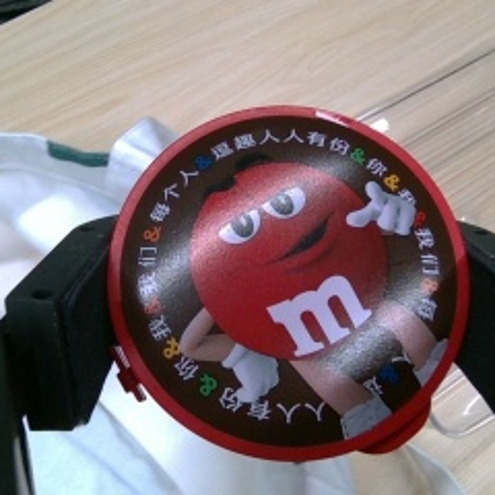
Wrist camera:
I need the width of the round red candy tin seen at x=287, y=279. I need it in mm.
56 millimeters
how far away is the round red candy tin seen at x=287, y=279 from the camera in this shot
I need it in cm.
6.8 centimeters
